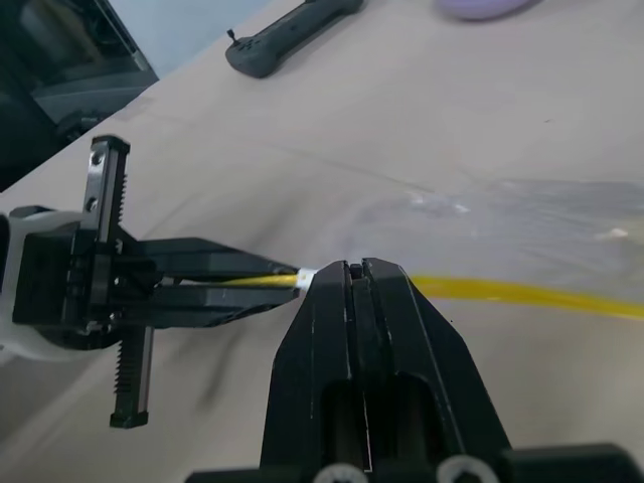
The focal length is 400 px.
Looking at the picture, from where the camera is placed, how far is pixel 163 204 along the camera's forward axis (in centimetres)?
35.6

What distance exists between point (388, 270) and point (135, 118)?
52.5cm

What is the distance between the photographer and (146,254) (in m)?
0.172

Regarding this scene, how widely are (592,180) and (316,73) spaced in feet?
0.967

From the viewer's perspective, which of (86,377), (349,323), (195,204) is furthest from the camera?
(195,204)

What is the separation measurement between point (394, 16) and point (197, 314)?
442mm

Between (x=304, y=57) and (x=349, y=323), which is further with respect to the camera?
(x=304, y=57)

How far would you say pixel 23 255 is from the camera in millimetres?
151

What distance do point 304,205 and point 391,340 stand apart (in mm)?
233

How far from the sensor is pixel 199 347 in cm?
23.4

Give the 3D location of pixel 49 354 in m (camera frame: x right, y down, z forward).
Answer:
(-0.110, 0.047, 0.162)

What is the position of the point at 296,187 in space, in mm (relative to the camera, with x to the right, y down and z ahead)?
(-17, -41, 310)

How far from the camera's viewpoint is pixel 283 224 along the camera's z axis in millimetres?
287

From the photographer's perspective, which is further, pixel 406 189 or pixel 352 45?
pixel 352 45

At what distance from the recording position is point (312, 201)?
0.959 ft

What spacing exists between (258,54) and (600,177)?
0.380 meters

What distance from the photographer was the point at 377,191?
0.275 m

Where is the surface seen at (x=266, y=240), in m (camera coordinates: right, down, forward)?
(-0.036, 0.000, 0.282)

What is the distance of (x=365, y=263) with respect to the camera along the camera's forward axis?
0.089 metres

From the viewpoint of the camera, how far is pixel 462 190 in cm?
25.2

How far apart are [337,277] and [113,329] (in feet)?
0.438

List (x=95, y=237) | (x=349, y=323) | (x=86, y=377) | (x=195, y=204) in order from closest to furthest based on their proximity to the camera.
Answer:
(x=349, y=323) → (x=95, y=237) → (x=86, y=377) → (x=195, y=204)

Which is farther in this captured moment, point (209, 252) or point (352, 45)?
point (352, 45)
